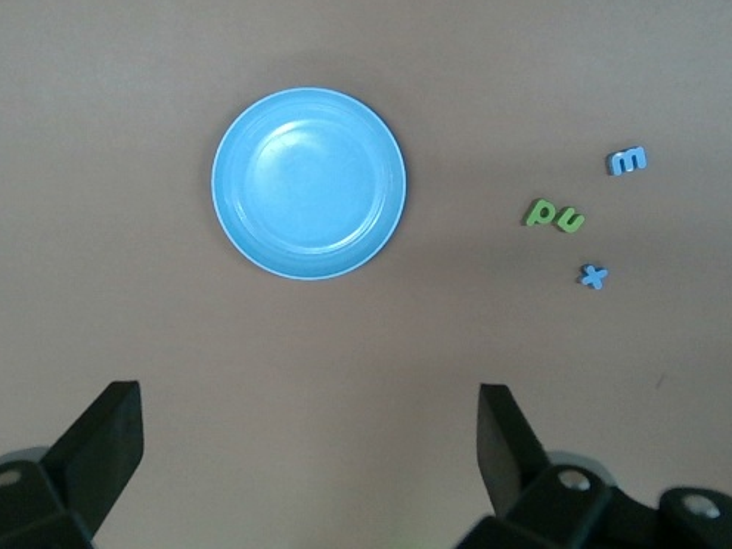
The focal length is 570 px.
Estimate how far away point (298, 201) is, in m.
0.61
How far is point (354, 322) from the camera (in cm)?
63.8
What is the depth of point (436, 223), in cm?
62.5
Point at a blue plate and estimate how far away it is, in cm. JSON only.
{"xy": [309, 173], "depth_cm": 60.7}
